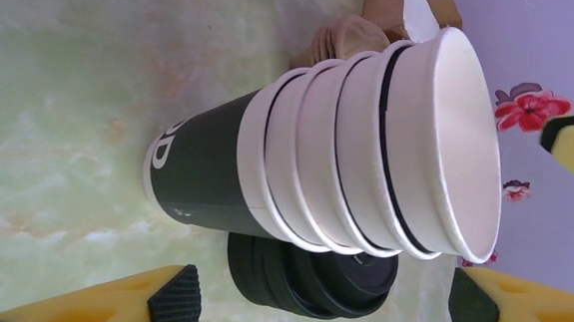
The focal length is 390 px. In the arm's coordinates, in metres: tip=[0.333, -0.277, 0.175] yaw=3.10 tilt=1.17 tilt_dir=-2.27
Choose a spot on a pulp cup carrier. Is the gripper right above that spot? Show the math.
Pulp cup carrier: at (344, 39)
Spot straight below the gripper: (49, 256)
Offset right in the picture ≈ 0.161 m
Offset up in the picture ≈ 0.177 m
Picture right, in the arm's axes = (cos(yaw), sin(yaw)) = (cos(3.10), sin(3.10)) = (-0.999, 0.042)
Picture up, in the arm's axes = (-sin(yaw), cos(yaw)) = (-0.042, -0.999)
Move = offset right * picture right + offset up * picture up = 0.161 * (-0.999, 0.042) + 0.177 * (-0.042, -0.999) = (-0.168, -0.170) m
New position = tip + move = (0.333, -0.277) + (-0.168, -0.170) = (0.165, -0.447) m
Distance to move = sqrt((-0.168)^2 + (-0.170)^2) = 0.239 m
Lined up (within 0.02 m)? 0.239 >= 0.02, so no
